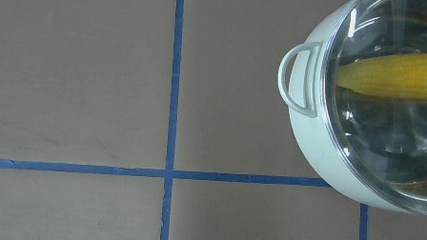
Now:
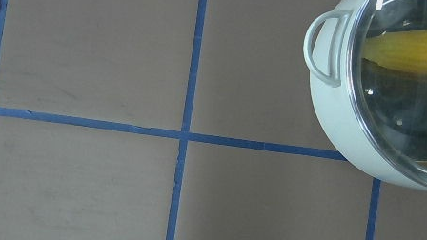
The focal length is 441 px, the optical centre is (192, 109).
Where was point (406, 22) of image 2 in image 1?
[377, 47]
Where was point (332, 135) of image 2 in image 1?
[314, 163]
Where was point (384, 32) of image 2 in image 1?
[357, 59]
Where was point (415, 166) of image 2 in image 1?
[395, 189]
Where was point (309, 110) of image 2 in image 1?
[291, 140]
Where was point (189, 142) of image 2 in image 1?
[174, 180]
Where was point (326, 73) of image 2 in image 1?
[302, 105]
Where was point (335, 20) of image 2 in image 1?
[307, 52]
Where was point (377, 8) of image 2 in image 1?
[349, 35]
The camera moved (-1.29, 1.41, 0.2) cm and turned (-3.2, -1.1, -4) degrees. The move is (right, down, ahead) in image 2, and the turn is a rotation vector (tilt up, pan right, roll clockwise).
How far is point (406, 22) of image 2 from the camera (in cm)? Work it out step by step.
Same point in image 1: (377, 47)
Lens distortion: small
With the camera's turn undone = (377, 47) rotated by (3.2, 1.1, 4) degrees = (394, 35)
Disparity in y = 35 - 22 = 13 px
Pixels from centre = 35 - 109 = -74 px
Depth = (focal length * move down - pixels from centre * move ahead) / disparity = (441 * 1.41 - (-74) * 0.2) / 13 = (621.81 - (-14.8)) / 13 = 636.61 / 13 = 49.0 cm
